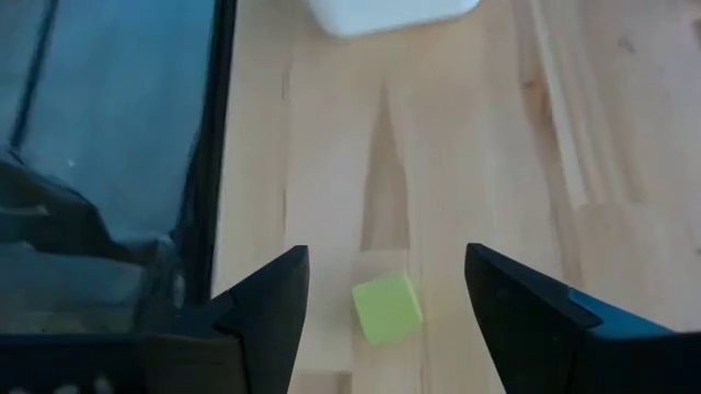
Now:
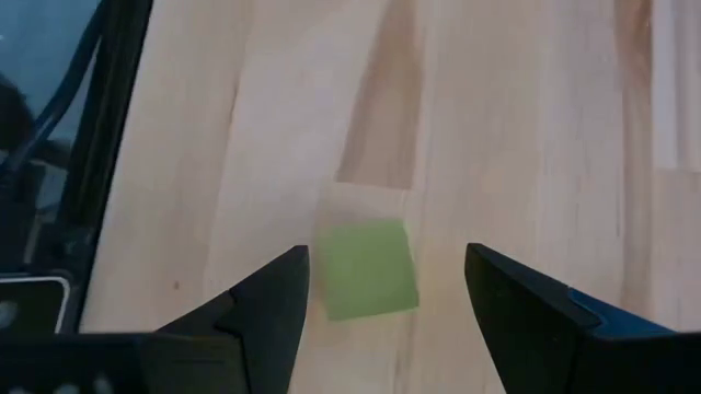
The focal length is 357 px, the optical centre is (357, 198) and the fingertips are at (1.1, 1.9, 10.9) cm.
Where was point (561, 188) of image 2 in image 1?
[511, 233]
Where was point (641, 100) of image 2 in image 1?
[553, 159]
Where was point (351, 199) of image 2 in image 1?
[372, 262]
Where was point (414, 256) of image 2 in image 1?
[419, 296]
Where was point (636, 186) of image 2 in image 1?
[564, 221]
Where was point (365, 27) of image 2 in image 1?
[362, 147]
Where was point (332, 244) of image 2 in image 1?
[364, 293]
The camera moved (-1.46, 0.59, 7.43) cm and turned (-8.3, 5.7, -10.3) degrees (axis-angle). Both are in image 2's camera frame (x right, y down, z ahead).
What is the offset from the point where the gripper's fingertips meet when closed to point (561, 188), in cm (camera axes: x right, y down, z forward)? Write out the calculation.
Same point in image 1: (511, 233)
Lens distortion: small
With the camera's turn undone = (511, 233) rotated by (8.3, -5.7, 10.3) degrees = (466, 204)
Shift in x = 466 − 561 = -95 px
Pixels from centre = 466 − 357 = 109 px
Depth = (focal length × move right − pixels from centre × move ahead) / shift = (357 × (-1.46) − 109 × 7.43) / (-95) = (-521.22 − 809.87) / (-95) = -1331.09 / (-95) = 14.0 cm
Right of the camera = (x − centre x) × depth / focal length = (561 − 357) × 14.0 / 357 = 8.0 cm
Down from the camera = (y − centre y) × depth / focal length = (188 − 198) × 14.0 / 357 = -0.4 cm
From the fingertips = (right, down, depth) − fingertips = (8.0, -0.4, 14.0) − (1.1, 1.9, 10.9) = (6.9, -2.3, 3.1) cm
Would closing now pinch that exact spot? no
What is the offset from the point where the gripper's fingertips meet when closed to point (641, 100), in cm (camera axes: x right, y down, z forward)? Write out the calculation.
Same point in image 1: (553, 159)
Lens distortion: small
With the camera's turn undone = (553, 159) rotated by (8.3, -5.7, 10.3) degrees = (520, 141)
Shift in x = 520 − 641 = -121 px
Pixels from centre = 520 − 357 = 163 px
Depth = (focal length × move right − pixels from centre × move ahead) / shift = (357 × (-1.46) − 163 × 7.43) / (-121) = (-521.22 − 1211.09) / (-121) = -1732.31 / (-121) = 14.3 cm
Right of the camera = (x − centre x) × depth / focal length = (641 − 357) × 14.3 / 357 = 11.4 cm
Down from the camera = (y − centre y) × depth / focal length = (100 − 198) × 14.3 / 357 = -3.9 cm
From the fingertips = (right, down, depth) − fingertips = (11.4, -3.9, 14.3) − (1.1, 1.9, 10.9) = (10.3, -5.8, 3.4) cm
Would closing now pinch that exact spot? no
